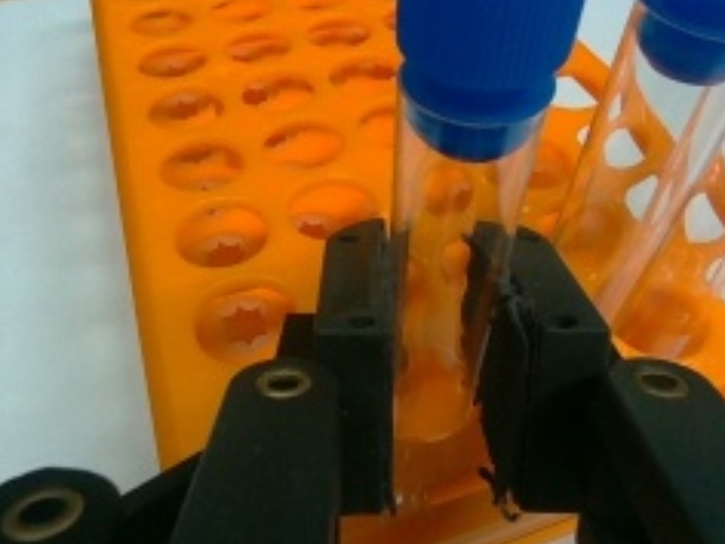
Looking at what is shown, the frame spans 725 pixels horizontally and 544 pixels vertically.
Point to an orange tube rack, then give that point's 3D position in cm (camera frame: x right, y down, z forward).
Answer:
(225, 121), at (-3.2, -3.6, 15.7)

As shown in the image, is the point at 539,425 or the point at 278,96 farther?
the point at 278,96

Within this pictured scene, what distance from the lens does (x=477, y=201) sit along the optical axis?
0.061 meters

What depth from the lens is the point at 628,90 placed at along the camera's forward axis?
0.213 ft

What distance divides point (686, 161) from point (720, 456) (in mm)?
28

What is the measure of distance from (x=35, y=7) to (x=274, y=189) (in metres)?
0.222

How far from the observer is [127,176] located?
0.472 ft

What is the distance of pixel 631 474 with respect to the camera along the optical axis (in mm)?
64

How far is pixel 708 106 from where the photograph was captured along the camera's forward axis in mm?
60

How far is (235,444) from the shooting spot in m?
0.063

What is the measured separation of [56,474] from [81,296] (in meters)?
0.130

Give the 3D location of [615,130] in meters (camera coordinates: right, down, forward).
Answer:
(0.026, -0.014, 0.067)

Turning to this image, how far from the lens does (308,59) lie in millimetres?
175

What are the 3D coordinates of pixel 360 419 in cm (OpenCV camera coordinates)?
(0.0, 1.7, 7.9)

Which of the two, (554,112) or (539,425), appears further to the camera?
(554,112)

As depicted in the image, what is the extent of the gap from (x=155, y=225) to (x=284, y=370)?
0.236 ft

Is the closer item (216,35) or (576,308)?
(576,308)

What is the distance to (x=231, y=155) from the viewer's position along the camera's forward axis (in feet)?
0.492
